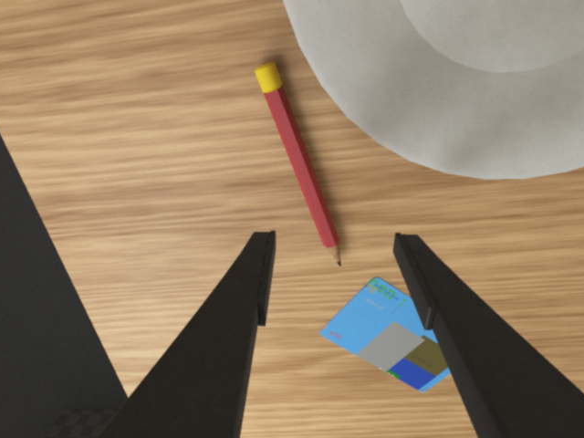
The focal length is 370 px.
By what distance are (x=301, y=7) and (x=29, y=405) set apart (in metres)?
1.830

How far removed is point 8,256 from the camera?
43.57 inches

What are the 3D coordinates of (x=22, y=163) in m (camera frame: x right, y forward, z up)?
(-0.135, 0.189, 0.028)

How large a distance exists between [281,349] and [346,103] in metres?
0.160

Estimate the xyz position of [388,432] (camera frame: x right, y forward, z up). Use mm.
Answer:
(69, 268, -153)

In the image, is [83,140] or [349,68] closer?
[349,68]

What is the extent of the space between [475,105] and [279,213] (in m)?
0.101

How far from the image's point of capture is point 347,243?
197mm

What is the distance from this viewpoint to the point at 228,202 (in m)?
0.191

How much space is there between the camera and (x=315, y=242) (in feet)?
0.650

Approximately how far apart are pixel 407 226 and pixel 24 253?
1240 mm

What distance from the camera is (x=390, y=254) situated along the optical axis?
19.9cm

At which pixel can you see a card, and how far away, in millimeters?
(389, 335), 224 millimeters

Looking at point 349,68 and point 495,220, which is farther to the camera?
point 495,220

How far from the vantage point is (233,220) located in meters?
0.195

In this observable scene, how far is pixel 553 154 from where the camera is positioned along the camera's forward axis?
0.150 meters

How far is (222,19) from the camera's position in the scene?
0.499 feet

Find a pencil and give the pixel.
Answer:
(298, 156)
